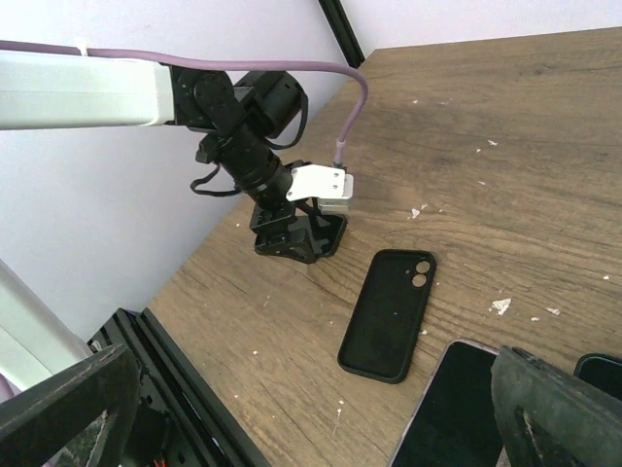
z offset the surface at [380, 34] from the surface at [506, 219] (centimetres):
37.3
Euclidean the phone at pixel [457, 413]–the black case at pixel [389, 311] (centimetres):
12.4
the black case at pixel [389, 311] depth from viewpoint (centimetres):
41.4
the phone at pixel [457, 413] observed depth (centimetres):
31.6
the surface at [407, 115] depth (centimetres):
62.1
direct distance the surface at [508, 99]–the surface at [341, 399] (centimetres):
45.8
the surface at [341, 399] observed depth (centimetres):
38.4
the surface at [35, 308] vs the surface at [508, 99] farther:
surface at [508, 99]
